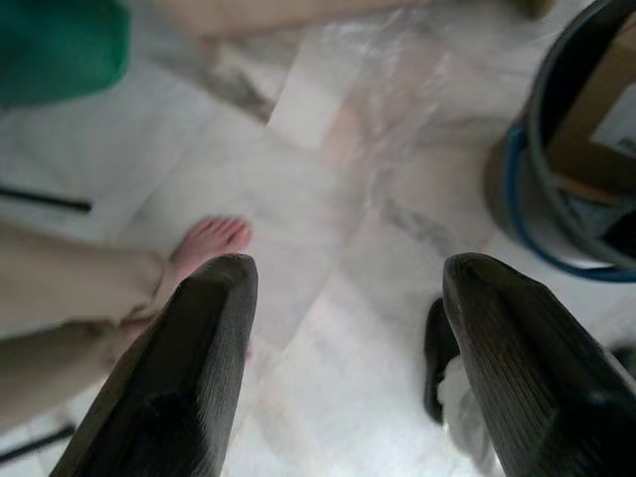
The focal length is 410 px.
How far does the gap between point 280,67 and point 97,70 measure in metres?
0.41

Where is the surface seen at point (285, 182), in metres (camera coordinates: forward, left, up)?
(0.700, 0.061, 0.098)

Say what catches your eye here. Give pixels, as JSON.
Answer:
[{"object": "bin", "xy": [566, 190]}, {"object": "green bag", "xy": [60, 45]}]

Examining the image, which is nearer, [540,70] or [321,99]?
[540,70]

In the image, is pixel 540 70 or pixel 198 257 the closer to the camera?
pixel 540 70

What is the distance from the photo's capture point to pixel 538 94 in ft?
1.22

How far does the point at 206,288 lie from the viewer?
0.07m

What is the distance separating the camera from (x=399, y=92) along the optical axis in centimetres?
67.6

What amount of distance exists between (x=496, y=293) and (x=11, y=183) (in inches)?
42.31

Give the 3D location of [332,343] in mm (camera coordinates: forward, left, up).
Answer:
(661, -20, -174)

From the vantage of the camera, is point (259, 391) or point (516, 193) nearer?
point (516, 193)

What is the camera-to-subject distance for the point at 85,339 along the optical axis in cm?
56.5

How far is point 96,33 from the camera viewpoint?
812 millimetres

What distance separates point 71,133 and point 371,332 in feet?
2.50

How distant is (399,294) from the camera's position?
653 millimetres

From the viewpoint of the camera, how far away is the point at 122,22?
2.762 feet

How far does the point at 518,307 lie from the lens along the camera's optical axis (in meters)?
0.07

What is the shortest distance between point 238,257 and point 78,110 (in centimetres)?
96.7
